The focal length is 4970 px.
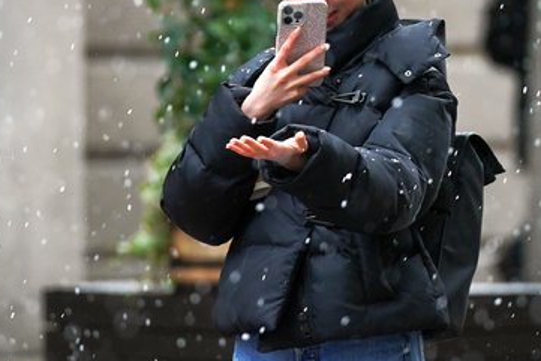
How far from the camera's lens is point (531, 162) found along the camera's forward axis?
24.9m

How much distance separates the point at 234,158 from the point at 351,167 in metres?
0.40

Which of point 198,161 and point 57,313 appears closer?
point 198,161

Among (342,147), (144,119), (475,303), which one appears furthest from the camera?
(144,119)

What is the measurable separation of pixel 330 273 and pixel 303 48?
0.44m

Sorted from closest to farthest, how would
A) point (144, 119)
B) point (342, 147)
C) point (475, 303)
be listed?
point (342, 147) → point (475, 303) → point (144, 119)

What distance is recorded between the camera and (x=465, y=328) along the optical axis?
12.7 m

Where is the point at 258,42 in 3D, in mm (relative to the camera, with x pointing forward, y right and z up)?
(14630, -35, 406)

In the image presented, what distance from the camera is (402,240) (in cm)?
810

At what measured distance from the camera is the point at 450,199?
8346 mm

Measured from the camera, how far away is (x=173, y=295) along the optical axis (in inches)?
505

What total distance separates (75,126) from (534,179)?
3.13 metres

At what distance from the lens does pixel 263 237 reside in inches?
321

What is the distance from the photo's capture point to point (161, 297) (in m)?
12.9

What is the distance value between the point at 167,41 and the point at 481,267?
937 centimetres

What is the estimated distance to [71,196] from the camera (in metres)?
22.5

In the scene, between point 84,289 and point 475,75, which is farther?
point 475,75

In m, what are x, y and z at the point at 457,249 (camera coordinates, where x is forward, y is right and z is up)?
(8.34, 0.31, -0.12)

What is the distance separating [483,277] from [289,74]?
1646 centimetres

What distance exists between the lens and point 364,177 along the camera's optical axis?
7.63 metres

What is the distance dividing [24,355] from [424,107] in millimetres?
14193

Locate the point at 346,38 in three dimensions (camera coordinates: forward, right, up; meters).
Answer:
(8.11, 0.12, 0.23)
